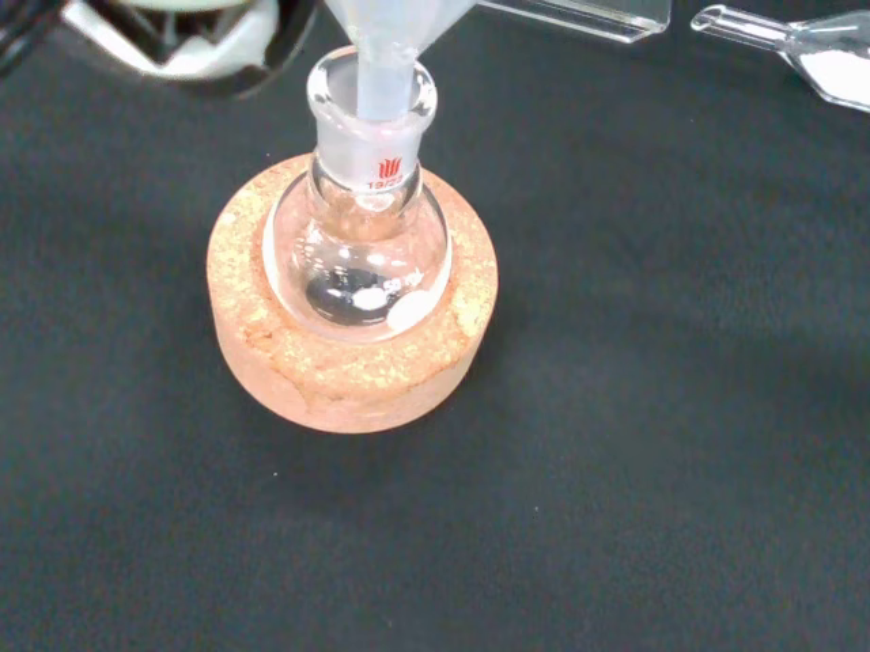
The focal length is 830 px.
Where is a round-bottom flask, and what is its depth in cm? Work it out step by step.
Position in the image: (358, 237)
Edge pixels: (293, 181), (444, 217)
Apparent size = √((444 − 293)² + (217 − 181)²) = 155 px
Actual size ≈ 4.0 cm
Depth = focal length × actual size / apparent size = 830 × 4.0 / 155 = 21.4 cm
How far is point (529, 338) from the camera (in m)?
0.26
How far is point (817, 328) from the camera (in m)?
0.28
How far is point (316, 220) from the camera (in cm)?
20.8
